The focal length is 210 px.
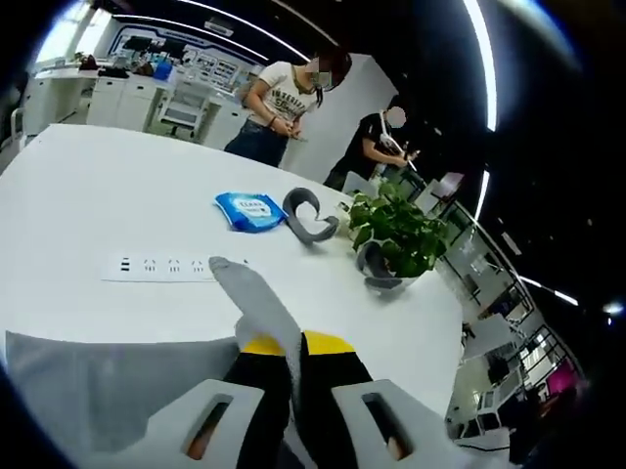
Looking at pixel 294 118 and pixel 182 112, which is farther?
pixel 182 112

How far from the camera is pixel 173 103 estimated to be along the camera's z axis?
155.5 cm

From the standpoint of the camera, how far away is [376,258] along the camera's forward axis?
66.3 cm

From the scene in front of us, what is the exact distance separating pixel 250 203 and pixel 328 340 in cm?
47.6

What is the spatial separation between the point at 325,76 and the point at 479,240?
256.62 inches

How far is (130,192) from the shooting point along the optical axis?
314 mm

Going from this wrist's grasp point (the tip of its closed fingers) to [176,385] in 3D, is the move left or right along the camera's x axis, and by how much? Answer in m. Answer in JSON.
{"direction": "left", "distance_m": 0.145}

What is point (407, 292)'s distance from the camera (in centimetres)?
75.0

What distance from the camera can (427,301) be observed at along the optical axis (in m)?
0.820

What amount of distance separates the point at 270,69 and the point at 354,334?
3.940 feet

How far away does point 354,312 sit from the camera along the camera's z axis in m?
0.465

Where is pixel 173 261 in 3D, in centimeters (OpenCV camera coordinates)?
(-21.5, 3.8, 28.9)

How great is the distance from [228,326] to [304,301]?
0.176m

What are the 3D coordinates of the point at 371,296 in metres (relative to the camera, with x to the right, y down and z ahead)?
(0.192, 0.170, 0.565)

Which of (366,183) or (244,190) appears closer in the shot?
(244,190)

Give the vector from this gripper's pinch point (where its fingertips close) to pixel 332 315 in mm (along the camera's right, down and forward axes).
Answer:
(59, 112, 290)

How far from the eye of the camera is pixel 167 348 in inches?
7.32

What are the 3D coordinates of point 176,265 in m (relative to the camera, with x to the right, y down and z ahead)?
(-0.208, 0.044, 0.287)

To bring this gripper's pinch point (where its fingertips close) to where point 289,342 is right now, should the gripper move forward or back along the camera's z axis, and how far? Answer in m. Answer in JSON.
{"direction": "back", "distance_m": 0.038}

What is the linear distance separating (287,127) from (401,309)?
3.334 ft

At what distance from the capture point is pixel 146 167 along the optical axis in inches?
15.73

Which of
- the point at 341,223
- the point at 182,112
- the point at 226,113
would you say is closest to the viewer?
the point at 341,223

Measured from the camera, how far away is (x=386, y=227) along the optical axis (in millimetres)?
616

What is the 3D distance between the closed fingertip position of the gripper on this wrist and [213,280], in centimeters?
24.1

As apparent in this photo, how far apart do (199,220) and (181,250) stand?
103 millimetres

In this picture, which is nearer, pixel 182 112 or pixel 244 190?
pixel 244 190

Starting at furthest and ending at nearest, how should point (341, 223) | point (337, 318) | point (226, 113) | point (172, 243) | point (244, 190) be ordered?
point (226, 113) > point (341, 223) > point (244, 190) > point (337, 318) > point (172, 243)
